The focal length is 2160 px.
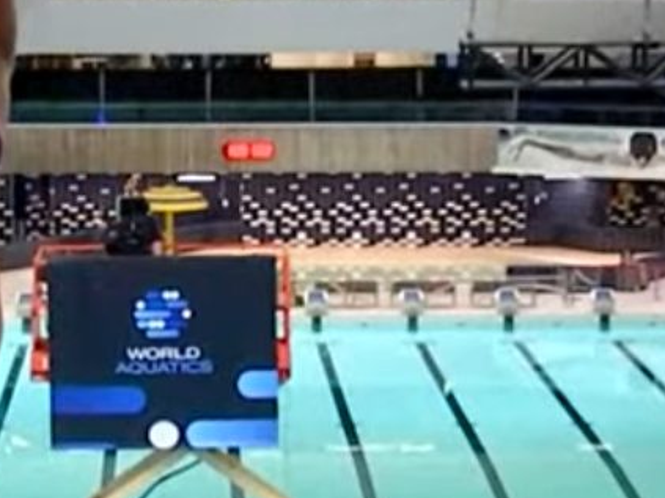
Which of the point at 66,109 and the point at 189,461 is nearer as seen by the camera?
the point at 189,461

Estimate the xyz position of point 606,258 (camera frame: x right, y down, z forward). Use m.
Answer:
(3.44, 0.12, 27.16)

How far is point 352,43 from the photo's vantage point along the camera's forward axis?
93.9ft

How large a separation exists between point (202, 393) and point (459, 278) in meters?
14.5

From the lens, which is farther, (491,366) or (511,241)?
(511,241)

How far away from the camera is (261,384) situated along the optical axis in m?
10.9

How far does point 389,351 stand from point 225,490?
5.73 meters

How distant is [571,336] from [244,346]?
1184 centimetres

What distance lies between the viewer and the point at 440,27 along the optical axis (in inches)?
1121

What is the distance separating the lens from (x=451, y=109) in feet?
87.9

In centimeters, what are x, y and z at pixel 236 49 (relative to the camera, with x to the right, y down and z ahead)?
(-127, -265, 2865)

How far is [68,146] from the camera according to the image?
26828 millimetres

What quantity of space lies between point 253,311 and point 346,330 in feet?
38.6

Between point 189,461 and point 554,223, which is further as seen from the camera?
point 554,223

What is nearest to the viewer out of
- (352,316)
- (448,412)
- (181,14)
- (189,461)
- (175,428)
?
(175,428)

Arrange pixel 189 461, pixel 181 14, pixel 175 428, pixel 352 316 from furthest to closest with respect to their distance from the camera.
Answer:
1. pixel 181 14
2. pixel 352 316
3. pixel 189 461
4. pixel 175 428

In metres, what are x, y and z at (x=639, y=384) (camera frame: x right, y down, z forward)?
(2.80, 1.23, 19.74)

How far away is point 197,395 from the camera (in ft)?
35.4

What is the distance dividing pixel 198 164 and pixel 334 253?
7.82ft

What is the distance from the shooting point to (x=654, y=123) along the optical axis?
25.4 m

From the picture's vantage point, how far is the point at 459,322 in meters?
23.0

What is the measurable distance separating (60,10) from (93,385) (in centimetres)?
1855

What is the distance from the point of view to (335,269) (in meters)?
25.6
